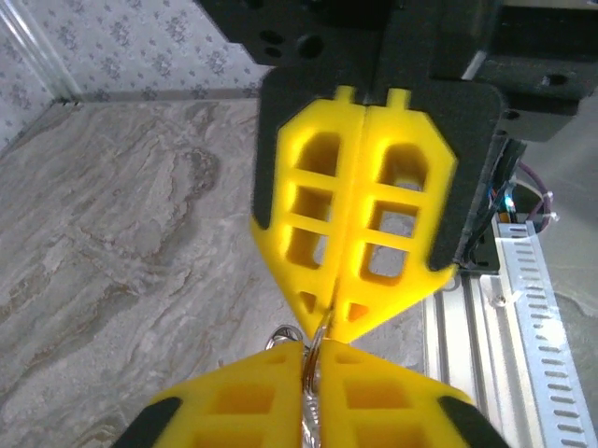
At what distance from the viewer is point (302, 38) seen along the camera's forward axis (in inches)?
3.57

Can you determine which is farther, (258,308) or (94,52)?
(94,52)

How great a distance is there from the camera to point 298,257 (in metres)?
0.098

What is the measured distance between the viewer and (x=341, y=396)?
0.215 feet

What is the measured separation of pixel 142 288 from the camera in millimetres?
435

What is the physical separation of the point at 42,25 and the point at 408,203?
89.3cm

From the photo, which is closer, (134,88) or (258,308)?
(258,308)

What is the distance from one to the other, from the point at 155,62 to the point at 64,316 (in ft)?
1.729

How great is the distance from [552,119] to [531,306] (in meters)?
0.326

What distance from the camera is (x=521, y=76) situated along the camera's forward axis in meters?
0.094

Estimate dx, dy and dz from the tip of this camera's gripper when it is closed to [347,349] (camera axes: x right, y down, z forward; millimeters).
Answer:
(9, -7, -10)

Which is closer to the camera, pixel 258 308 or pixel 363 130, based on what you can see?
pixel 363 130

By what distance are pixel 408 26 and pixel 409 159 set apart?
28mm

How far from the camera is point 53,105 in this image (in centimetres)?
77.7

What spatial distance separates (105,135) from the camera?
0.647 meters

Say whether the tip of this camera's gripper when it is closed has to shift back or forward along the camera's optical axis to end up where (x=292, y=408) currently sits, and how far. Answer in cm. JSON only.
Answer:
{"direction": "back", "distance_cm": 3.1}

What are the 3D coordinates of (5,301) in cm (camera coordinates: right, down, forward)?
(-36.9, 9.4, 44.8)

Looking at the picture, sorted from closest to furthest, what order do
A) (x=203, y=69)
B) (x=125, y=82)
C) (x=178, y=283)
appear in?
(x=178, y=283)
(x=203, y=69)
(x=125, y=82)

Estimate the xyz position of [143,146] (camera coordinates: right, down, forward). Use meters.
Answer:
(-0.270, -0.132, 0.615)

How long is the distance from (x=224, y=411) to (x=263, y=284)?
1.163 feet

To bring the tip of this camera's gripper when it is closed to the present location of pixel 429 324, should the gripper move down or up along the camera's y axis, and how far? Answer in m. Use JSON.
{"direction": "down", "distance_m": 0.065}

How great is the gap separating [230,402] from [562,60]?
10.6 cm

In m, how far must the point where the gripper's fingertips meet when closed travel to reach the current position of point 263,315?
0.312

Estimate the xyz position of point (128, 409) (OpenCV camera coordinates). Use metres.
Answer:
(-0.169, 0.178, 0.350)

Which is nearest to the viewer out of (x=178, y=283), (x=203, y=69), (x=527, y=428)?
(x=527, y=428)

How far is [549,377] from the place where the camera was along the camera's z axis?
32.4 cm

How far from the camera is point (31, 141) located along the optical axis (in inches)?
26.23
